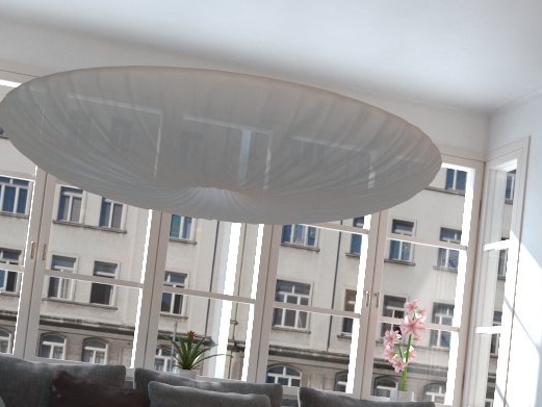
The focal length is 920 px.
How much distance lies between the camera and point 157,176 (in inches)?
112

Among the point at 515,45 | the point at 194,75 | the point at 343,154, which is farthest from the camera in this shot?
the point at 515,45

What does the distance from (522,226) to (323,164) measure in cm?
321

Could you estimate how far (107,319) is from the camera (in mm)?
58784

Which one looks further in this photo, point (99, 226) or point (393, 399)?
point (99, 226)

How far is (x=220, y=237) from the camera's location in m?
59.4

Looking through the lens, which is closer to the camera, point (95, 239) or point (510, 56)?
point (510, 56)

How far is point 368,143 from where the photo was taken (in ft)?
8.68

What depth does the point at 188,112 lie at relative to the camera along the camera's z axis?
2499 millimetres

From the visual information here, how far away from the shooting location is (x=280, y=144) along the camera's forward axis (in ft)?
8.47

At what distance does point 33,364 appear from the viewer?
454 centimetres

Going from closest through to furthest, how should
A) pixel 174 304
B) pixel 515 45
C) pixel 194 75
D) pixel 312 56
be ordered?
1. pixel 194 75
2. pixel 515 45
3. pixel 312 56
4. pixel 174 304

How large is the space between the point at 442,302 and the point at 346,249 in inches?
256

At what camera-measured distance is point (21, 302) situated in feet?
16.8

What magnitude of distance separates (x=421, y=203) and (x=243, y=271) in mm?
11412

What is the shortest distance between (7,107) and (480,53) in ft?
10.3

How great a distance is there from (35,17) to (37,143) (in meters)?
2.68

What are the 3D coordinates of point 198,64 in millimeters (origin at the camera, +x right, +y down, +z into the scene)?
(-441, -827, 5681)

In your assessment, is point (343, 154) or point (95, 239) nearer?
point (343, 154)

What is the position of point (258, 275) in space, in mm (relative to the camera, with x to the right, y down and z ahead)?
(-76, 434, 5573)

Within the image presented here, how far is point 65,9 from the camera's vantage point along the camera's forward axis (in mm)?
5204

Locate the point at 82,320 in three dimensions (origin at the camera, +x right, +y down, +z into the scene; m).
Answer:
(-12.23, 7.50, 58.84)

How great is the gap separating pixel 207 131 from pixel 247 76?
0.19 m
